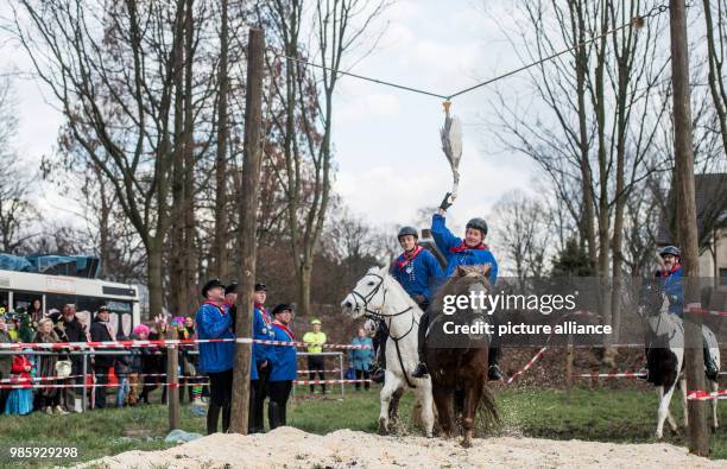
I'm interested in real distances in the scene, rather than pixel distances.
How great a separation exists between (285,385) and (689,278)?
5166 mm

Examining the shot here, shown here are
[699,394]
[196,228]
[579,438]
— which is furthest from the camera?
[196,228]

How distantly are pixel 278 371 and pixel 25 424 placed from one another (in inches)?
150

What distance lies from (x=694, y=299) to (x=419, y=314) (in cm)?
331

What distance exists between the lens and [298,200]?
3212 centimetres

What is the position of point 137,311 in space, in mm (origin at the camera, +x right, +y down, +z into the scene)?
(-5968, 2036, 25125)

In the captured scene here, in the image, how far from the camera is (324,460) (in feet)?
28.9

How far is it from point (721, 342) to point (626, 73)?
680 cm

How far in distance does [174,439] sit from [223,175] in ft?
58.0

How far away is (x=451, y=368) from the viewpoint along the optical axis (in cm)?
1047

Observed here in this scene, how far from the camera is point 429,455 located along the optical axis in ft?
31.2

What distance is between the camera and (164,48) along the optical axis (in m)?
26.0

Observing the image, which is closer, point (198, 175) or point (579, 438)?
point (579, 438)

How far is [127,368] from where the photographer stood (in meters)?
18.6

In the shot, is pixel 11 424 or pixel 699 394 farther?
pixel 11 424

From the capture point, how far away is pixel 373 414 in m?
15.9

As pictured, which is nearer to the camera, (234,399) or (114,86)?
(234,399)

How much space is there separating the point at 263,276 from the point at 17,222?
12146mm

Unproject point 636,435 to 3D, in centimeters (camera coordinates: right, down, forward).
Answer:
(379, 279, 1323)

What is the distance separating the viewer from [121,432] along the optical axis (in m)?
13.1

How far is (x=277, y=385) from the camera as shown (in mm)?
12250

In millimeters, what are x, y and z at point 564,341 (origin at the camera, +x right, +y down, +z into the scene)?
(4461, 2369, 21109)

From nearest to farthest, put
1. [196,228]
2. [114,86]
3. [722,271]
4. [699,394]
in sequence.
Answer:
[699,394]
[114,86]
[196,228]
[722,271]
